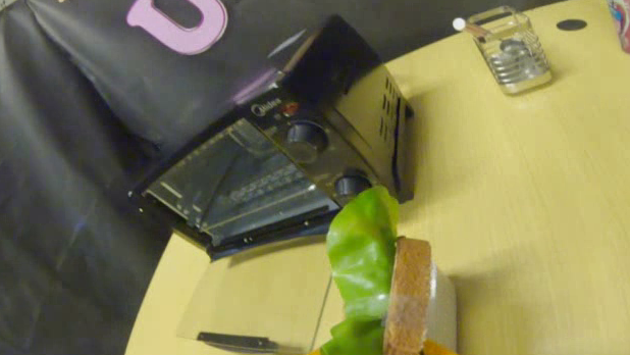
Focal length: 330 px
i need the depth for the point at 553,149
About 26.5cm from the camera.
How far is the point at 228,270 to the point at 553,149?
Estimated: 49.8cm.
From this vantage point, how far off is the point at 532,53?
Depth: 30.1cm.
